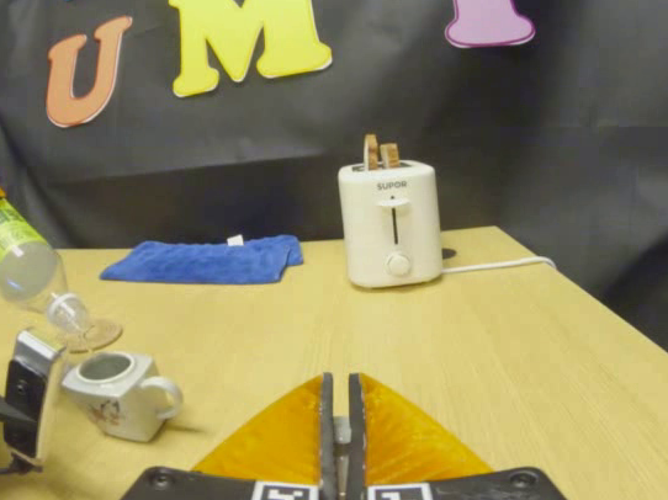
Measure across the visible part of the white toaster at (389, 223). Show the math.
Actual size ≈ 12.0 cm
Endpoints: (343, 228), (438, 218)
Apparent size = √((438 - 343)² + (228 - 218)²) = 96 px
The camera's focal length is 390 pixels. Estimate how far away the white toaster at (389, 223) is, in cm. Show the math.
Depth = focal length · actual size / apparent size = 390 · 12.0 / 96 = 48.8 cm
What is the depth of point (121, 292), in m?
0.53
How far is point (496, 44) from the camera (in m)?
0.58
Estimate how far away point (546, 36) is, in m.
0.56
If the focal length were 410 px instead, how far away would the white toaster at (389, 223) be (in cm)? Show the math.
Depth = focal length · actual size / apparent size = 410 · 12.0 / 96 = 51.2 cm
